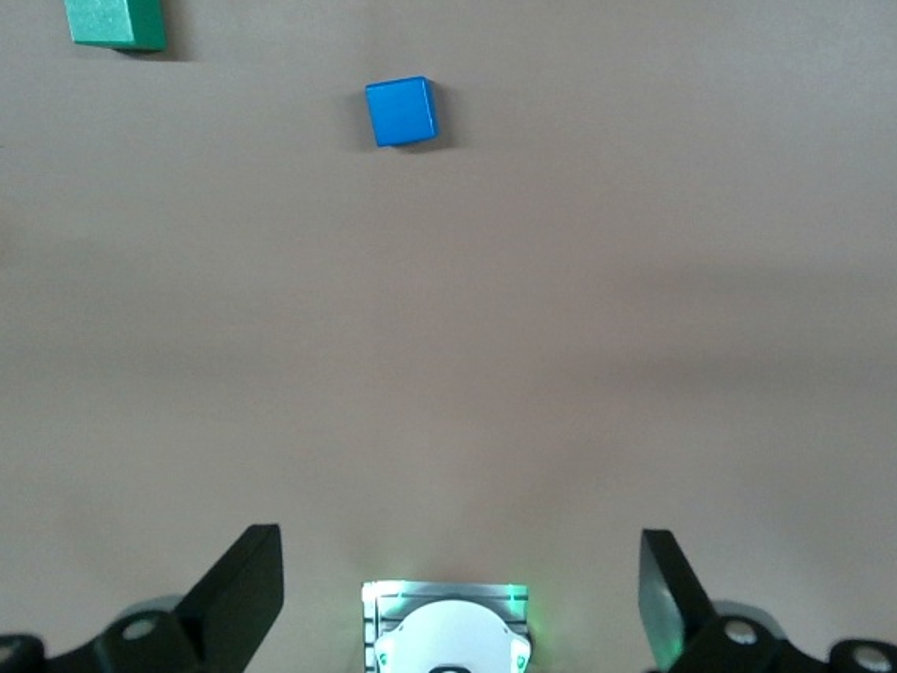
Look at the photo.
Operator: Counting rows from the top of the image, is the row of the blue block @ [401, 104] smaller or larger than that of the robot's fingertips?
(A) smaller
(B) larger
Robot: A
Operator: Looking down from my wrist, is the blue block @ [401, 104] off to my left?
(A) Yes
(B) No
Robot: A
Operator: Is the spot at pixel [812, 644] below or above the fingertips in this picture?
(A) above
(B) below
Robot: B
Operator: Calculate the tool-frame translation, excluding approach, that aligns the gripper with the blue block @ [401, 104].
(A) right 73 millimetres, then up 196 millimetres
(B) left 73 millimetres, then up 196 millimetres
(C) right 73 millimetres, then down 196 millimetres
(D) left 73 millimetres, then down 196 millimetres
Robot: B
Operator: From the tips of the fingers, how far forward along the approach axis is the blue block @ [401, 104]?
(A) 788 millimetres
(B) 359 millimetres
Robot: B
